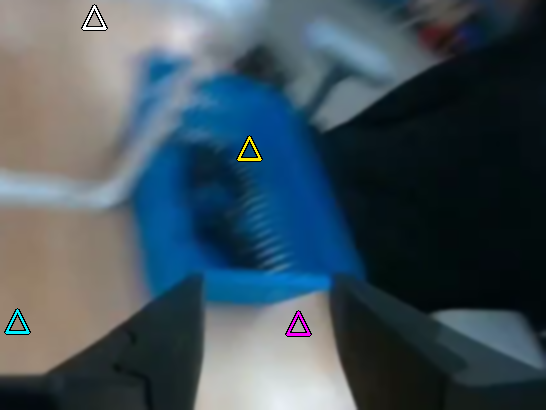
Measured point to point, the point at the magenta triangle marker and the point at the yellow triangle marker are 130 millimetres apart.
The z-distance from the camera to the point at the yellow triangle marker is 311 millimetres.
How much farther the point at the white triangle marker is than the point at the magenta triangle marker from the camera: 49 millimetres.
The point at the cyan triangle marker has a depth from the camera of 168 millimetres.
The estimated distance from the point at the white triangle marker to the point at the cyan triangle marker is 257 millimetres.
